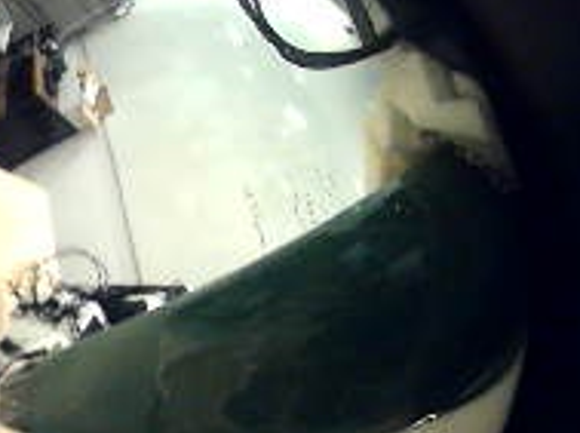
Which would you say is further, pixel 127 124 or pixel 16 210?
pixel 127 124

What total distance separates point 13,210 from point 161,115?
1010 mm

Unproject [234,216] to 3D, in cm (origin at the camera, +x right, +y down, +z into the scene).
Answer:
(-25.1, -0.2, 112.7)

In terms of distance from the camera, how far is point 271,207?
3.915 feet

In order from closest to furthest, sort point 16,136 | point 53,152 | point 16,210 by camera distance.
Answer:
point 16,210 → point 16,136 → point 53,152

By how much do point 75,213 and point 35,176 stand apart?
46.1cm

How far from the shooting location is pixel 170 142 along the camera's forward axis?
44.75 inches

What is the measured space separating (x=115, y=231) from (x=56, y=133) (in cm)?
75.9

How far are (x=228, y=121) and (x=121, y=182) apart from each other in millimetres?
664

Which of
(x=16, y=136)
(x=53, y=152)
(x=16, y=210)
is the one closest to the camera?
(x=16, y=210)

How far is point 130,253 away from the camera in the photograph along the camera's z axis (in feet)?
3.029

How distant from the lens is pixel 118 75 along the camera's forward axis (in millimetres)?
1197

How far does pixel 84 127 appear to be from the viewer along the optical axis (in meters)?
1.006

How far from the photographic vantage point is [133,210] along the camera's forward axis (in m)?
0.982

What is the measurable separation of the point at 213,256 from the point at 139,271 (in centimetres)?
36.7

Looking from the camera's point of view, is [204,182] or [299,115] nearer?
[204,182]

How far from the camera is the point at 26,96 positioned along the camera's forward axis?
621mm

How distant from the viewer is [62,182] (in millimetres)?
895

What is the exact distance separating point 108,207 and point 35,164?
0.693 meters

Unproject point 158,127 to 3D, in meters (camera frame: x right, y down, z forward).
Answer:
(-0.629, -0.525, 1.146)

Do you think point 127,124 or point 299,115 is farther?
point 299,115

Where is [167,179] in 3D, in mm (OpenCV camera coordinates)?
(-568, -208, 1077)

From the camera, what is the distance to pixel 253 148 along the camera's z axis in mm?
1251
